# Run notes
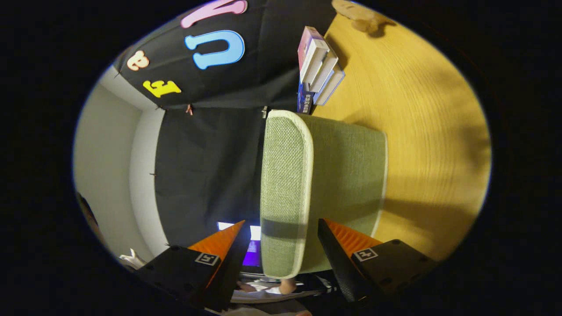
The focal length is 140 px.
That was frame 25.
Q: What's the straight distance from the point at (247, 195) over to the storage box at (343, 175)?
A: approx. 103.1 centimetres
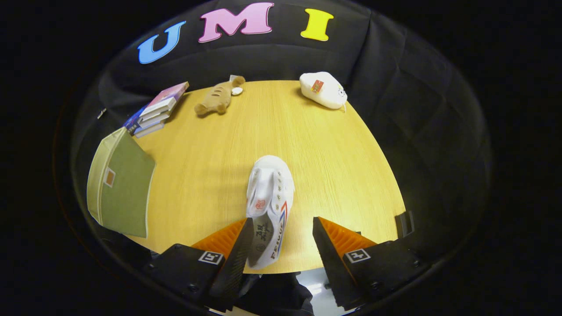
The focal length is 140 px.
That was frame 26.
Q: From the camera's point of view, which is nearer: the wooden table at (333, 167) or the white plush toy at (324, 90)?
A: the wooden table
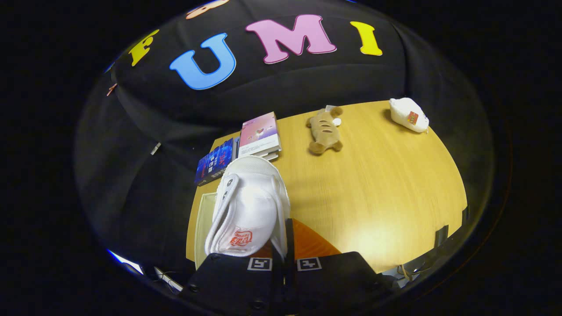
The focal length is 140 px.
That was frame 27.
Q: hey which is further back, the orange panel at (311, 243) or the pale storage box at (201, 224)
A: the pale storage box
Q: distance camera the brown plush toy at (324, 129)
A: approx. 48.9 centimetres
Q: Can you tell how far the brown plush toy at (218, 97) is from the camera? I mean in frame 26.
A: approx. 41.2 centimetres
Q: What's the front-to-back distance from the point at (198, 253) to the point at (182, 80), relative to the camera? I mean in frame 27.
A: approx. 23.7 centimetres
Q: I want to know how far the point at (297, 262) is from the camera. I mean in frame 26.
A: approx. 21.4 centimetres
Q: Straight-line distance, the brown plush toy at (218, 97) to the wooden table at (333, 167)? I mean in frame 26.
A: approx. 45.0 centimetres
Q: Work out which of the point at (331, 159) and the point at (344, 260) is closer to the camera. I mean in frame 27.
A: the point at (344, 260)
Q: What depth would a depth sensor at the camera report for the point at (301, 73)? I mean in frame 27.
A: approx. 53.4 centimetres
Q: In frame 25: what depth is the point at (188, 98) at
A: approx. 83.8 centimetres
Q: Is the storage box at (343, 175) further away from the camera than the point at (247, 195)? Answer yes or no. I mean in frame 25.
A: no
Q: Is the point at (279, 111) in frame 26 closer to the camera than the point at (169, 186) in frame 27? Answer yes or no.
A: yes
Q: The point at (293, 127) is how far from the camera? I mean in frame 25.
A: approx. 12.3 centimetres
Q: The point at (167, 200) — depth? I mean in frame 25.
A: approx. 107.3 centimetres
